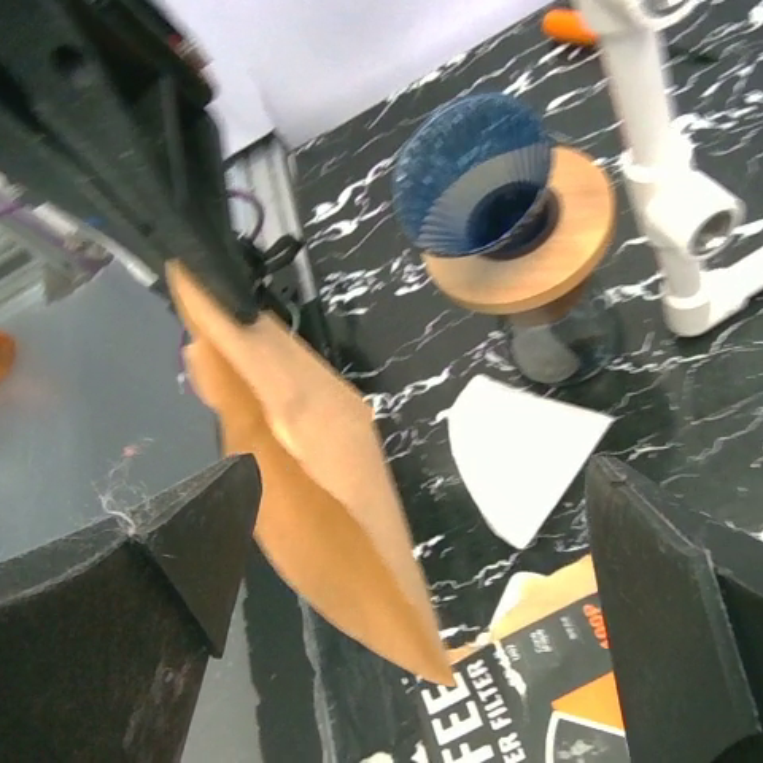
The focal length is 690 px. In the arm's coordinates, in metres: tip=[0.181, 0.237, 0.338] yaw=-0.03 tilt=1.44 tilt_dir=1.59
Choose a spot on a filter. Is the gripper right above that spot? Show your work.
Filter: at (472, 162)
Spot straight below the gripper: (642, 685)
Offset right in the image ≈ -0.027 m
Offset up in the image ≈ 0.251 m
Image right, in the arm's axes = (cos(yaw), sin(yaw)) = (cos(-0.03), sin(-0.03)) = (1.000, -0.030)
Image up, in the arm's axes = (-sin(yaw), cos(yaw)) = (0.030, 1.000)
Move = offset right × image right + offset up × image up = -0.027 × (1.000, -0.030) + 0.251 × (0.030, 1.000) = (-0.019, 0.252) m
Goal = tip + move = (0.181, 0.237) + (-0.019, 0.252) = (0.162, 0.489) m
Length of the move = √((-0.019)² + 0.252²) = 0.253 m
Lined up (within 0.02 m)? 0.253 ≥ 0.02, so no
